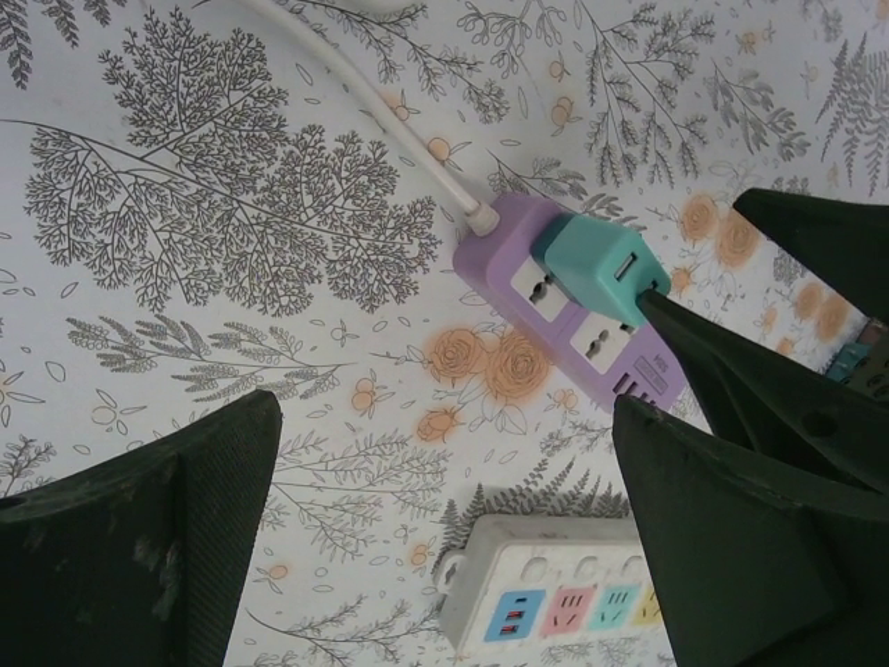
<question>Is the white power strip @ (x=535, y=580) supposed to come closer to the camera or go farther from the camera to get to the teal plug @ (x=600, y=260)?</question>
<answer>closer</answer>
<question>is the white power strip @ (x=535, y=580) down or up from the teal plug @ (x=600, y=260) in the photo? one word answer</question>
<answer>down</answer>
<question>Does the hand show up to the right of the white power strip @ (x=535, y=580) in the frame? Return a boolean.</question>
<answer>false</answer>
<question>Is the gripper to the right or left of the teal plug @ (x=600, y=260) in the image?</question>
<answer>left</answer>
